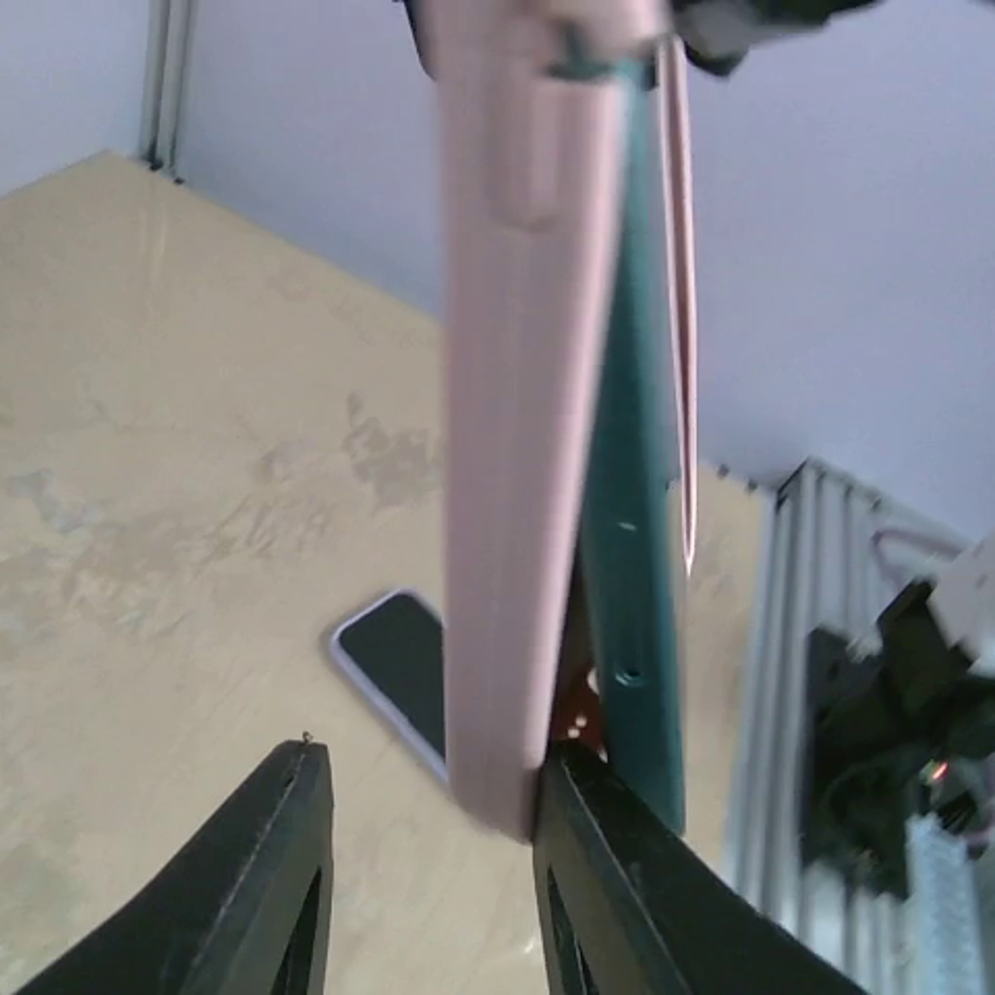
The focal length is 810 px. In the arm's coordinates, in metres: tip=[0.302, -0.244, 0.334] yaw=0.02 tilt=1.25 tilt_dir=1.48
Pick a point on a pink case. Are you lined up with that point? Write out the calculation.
Pink case: at (531, 415)
Spot straight below the gripper: (430, 786)
Error right in the picture: about -0.009 m (measured parallel to the ground, though from here the point appears right of the landing spot)
Error up in the picture: about 0.004 m
Picture right, in the arm's axes = (cos(yaw), sin(yaw)) = (cos(0.02), sin(0.02)) = (1.000, 0.020)
Picture up, in the arm's axes = (-sin(yaw), cos(yaw)) = (-0.020, 1.000)
Move = error right * picture right + error up * picture up = -0.009 * (1.000, 0.020) + 0.004 * (-0.020, 1.000) = (-0.009, 0.004) m
Target = tip + move = (0.302, -0.244) + (-0.009, 0.004) = (0.293, -0.240) m
Distance to move = sqrt((-0.009)^2 + 0.004^2) = 0.010 m
Lined up (within 0.02 m)? 0.010 < 0.02, so yes
